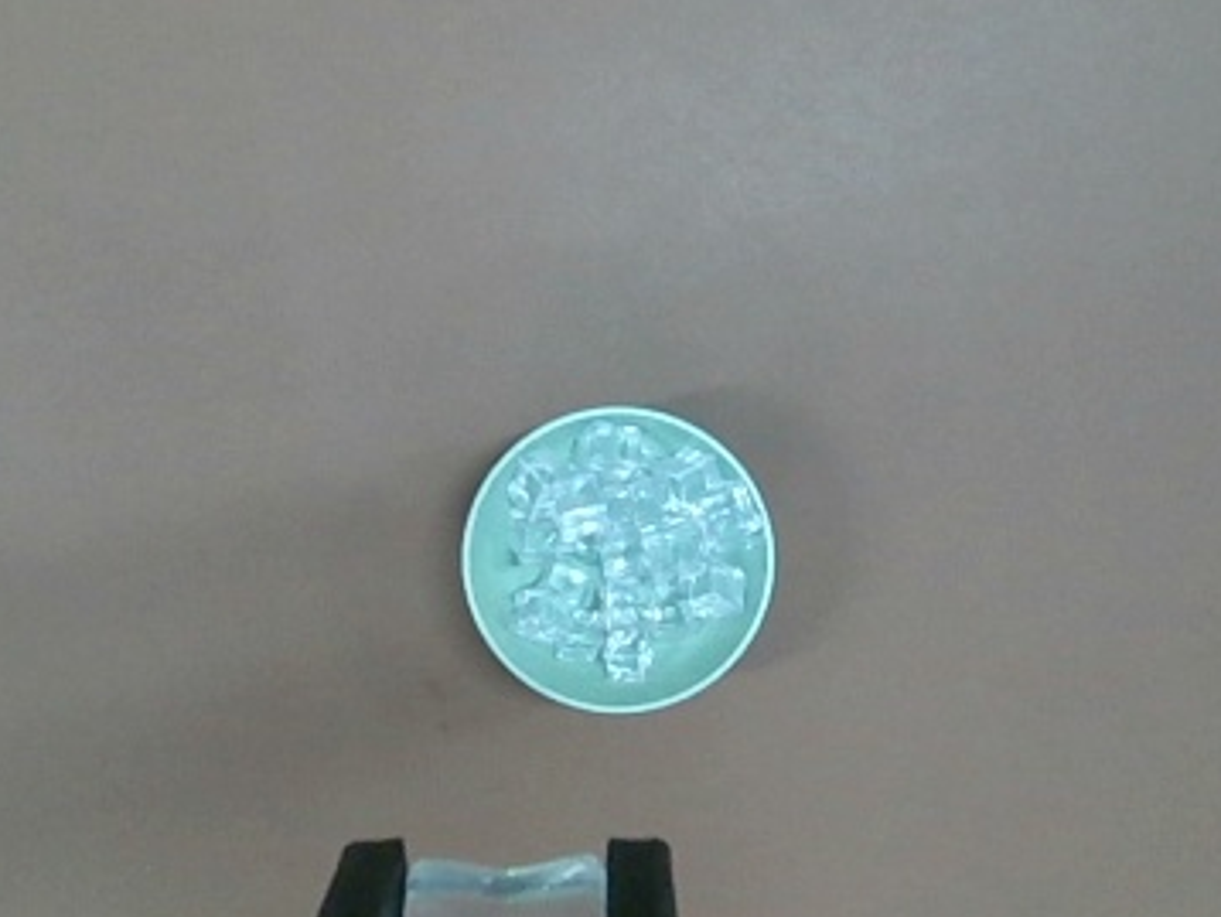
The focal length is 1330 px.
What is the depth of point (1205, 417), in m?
0.607
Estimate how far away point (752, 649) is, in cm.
62.5
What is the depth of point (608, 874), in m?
0.148
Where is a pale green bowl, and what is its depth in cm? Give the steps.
Location: (694, 663)
Edge pixels: (509, 669), (729, 450)
Apparent size = √((729 - 509)² + (669 - 450)²) = 310 px
Actual size ≈ 13.7 cm
Depth = focal length × actual size / apparent size = 1330 × 13.7 / 310 = 58.8 cm
